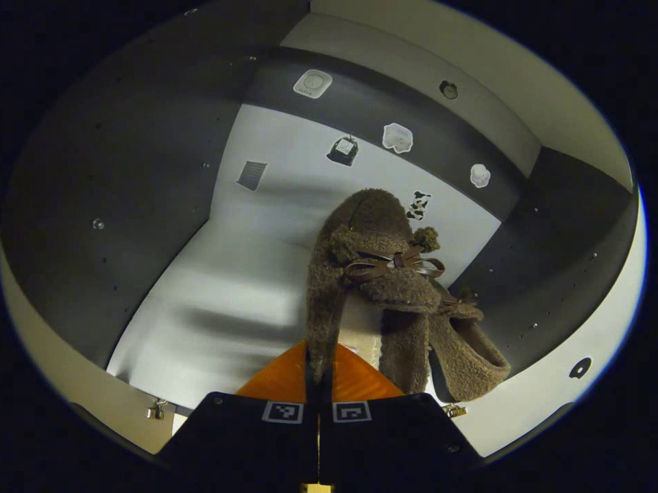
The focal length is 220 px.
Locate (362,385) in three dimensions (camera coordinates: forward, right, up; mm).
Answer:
(82, 17, -74)

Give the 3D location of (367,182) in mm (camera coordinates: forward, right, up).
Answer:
(280, 52, 98)

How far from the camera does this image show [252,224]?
0.312 metres

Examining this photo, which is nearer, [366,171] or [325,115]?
[325,115]

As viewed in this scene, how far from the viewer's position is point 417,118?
0.724ft

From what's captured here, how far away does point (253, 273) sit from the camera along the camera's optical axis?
257 mm

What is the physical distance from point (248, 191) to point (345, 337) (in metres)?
0.241

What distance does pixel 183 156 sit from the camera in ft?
0.481

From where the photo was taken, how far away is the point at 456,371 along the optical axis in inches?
6.60

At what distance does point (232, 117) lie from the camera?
0.202 meters

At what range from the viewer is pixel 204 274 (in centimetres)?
21.6

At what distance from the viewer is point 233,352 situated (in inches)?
6.18

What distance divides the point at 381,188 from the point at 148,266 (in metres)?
0.295

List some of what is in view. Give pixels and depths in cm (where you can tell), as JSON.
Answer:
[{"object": "cabinet", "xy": [108, 205]}, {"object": "back wall", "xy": [293, 185], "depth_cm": 27.8}, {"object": "white shelf", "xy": [210, 308], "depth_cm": 18.4}, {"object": "brown fuzzy shoe", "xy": [372, 274], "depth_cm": 12.9}]

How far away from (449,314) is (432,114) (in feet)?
0.937

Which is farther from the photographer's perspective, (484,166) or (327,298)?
(484,166)

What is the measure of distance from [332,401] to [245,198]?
28.8 cm

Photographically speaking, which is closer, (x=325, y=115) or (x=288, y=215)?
(x=325, y=115)
